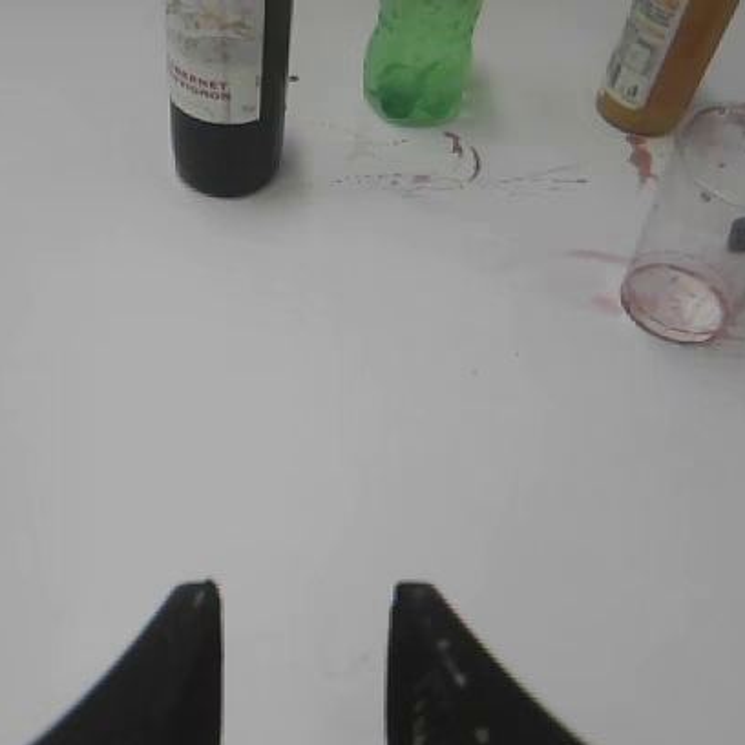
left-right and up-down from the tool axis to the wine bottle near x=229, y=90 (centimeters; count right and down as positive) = (-3.4, -6.7)
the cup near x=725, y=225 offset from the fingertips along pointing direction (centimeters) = 30.4
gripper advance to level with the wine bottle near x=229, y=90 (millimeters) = 367
